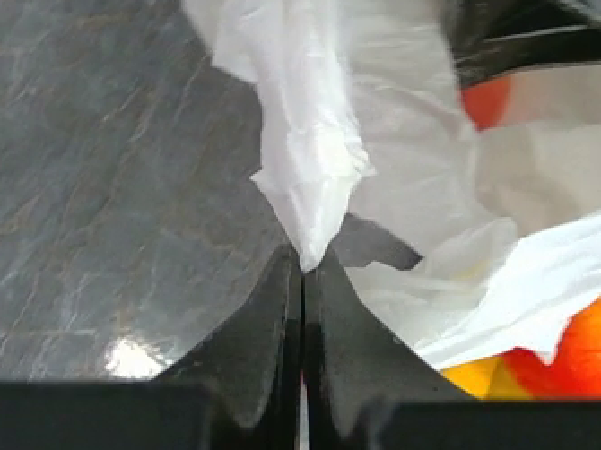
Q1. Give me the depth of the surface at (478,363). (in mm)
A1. Close to 307 mm.

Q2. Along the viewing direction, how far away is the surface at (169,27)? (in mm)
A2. Somewhere near 336 mm.

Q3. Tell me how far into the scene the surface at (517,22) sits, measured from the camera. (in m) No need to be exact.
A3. The surface at (517,22) sits about 0.20 m away.

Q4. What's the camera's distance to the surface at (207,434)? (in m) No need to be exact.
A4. The surface at (207,434) sits about 0.04 m away.

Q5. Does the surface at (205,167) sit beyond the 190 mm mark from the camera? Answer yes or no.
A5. yes

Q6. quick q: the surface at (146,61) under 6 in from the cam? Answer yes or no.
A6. no

